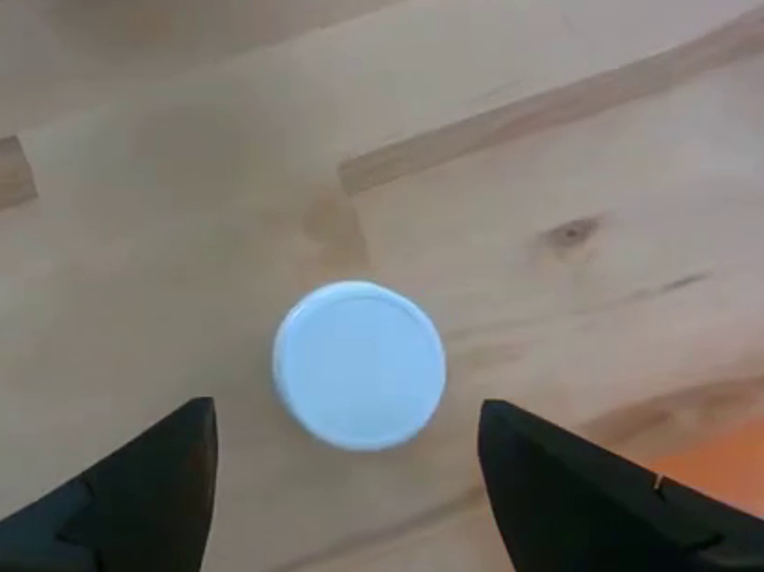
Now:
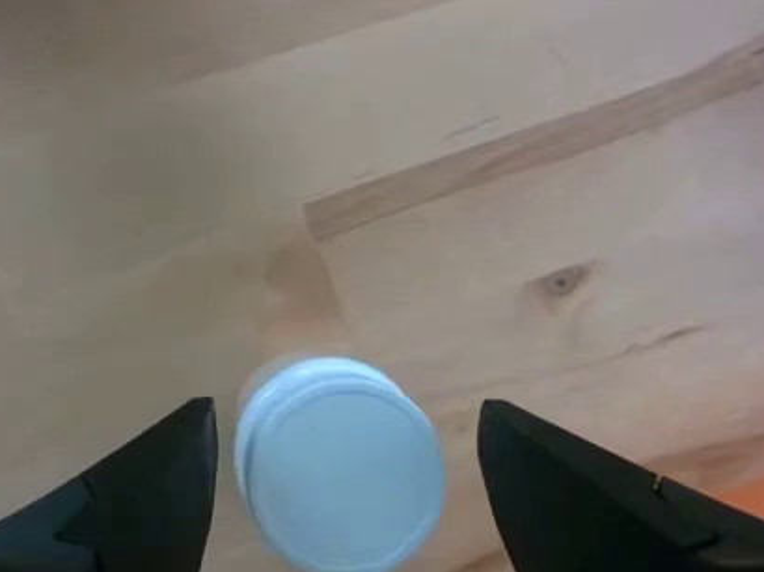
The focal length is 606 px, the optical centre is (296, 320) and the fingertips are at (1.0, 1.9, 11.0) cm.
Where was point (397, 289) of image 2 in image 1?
[421, 239]
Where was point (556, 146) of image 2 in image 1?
[569, 108]
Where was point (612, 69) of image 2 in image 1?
[624, 37]
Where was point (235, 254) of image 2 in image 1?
[277, 208]
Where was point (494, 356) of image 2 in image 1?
[510, 299]
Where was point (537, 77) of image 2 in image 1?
[553, 46]
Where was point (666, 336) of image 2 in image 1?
[672, 283]
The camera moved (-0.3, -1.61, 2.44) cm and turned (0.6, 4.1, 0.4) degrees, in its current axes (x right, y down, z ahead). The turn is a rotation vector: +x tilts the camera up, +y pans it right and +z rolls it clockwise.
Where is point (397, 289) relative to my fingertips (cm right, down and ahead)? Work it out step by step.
In image 1: (421, 239)
Lens distortion: small
With the camera's turn undone = (421, 239) rotated by (-0.6, -4.1, -0.4) degrees = (376, 246)
Disparity in y = 246 - 289 = -43 px
Pixels from centre = 246 - 320 = -74 px
Depth = (focal length · move down - pixels from centre · move ahead) / disparity = (606 · (-1.61) - (-74) · 2.44) / (-43) = (-975.66 - (-180.56)) / (-43) = -795.1 / (-43) = 18.5 cm
Right of the camera = (x - centre x) · depth / focal length = (397 - 296) · 18.5 / 606 = 3.1 cm
Down from the camera = (y - centre y) · depth / focal length = (289 - 320) · 18.5 / 606 = -0.9 cm
From the fingertips = (right, down, depth) - fingertips = (3.1, -0.9, 18.5) - (1.0, 1.9, 11.0) = (2.1, -2.8, 7.5) cm
Is that point where the fingertips would close? no
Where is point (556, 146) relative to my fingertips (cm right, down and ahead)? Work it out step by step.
In image 1: (569, 108)
Lens distortion: small
With the camera's turn undone = (569, 108) rotated by (-0.6, -4.1, -0.4) degrees = (516, 119)
Disparity in x = 516 - 556 = -40 px
Pixels from centre = 516 - 296 = 220 px
Depth = (focal length · move right - pixels from centre · move ahead) / disparity = (606 · (-0.3) - 220 · 2.44) / (-40) = (-181.8 - 536.8) / (-40) = -718.6 / (-40) = 18.0 cm
Right of the camera = (x - centre x) · depth / focal length = (556 - 296) · 18.0 / 606 = 7.7 cm
Down from the camera = (y - centre y) · depth / focal length = (146 - 320) · 18.0 / 606 = -5.2 cm
From the fingertips = (right, down, depth) - fingertips = (7.7, -5.2, 18.0) - (1.0, 1.9, 11.0) = (6.7, -7.1, 7.0) cm
Is that point where the fingertips would close? no
